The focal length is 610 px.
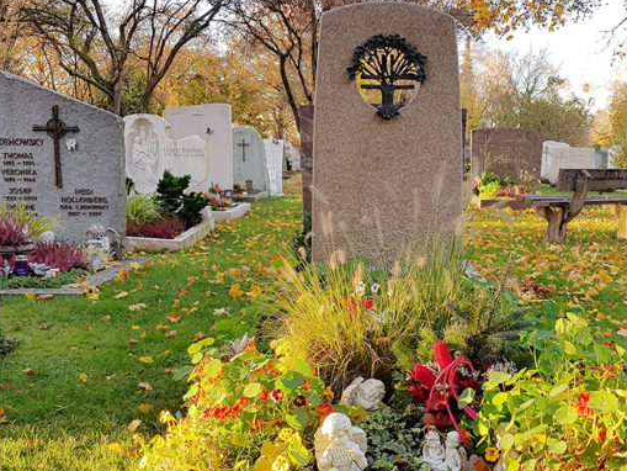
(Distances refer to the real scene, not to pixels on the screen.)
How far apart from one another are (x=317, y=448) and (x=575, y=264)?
19.1 ft

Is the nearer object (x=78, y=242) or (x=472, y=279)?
(x=472, y=279)

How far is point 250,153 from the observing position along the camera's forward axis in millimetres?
19211

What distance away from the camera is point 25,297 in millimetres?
5973

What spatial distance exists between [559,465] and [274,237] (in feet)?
26.8

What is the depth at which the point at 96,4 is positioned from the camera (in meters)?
17.8

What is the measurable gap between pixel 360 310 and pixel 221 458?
3.62 feet

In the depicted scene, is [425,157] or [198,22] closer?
[425,157]

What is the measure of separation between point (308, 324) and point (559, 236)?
715 cm

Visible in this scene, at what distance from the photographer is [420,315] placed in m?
3.36

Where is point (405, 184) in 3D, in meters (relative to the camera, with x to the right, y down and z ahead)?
(0.79, -0.44, 5.14)

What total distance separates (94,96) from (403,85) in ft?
88.1

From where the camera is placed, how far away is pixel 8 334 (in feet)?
15.9

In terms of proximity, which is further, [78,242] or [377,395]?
[78,242]

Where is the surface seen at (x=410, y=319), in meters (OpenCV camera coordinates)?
(0.53, 0.46, 3.27)

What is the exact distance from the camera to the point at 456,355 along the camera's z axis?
2.83m

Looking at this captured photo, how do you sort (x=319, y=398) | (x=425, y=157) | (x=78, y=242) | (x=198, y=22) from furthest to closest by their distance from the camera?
(x=198, y=22) > (x=78, y=242) > (x=425, y=157) > (x=319, y=398)

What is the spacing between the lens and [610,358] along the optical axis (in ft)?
7.34

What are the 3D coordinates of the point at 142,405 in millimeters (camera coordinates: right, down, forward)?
(-979, 981, 3589)

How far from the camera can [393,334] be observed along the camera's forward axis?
127 inches

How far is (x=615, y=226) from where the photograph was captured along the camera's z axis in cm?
1125

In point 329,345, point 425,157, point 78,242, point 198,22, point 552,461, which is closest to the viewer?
point 552,461

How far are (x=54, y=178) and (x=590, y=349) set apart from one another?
23.7 ft
